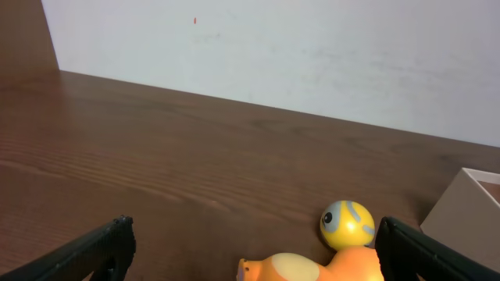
- gripper advance to level with the ball: 128mm
- the orange toy distance (gripper tips): 164mm
- required lateral move for the ball: Right
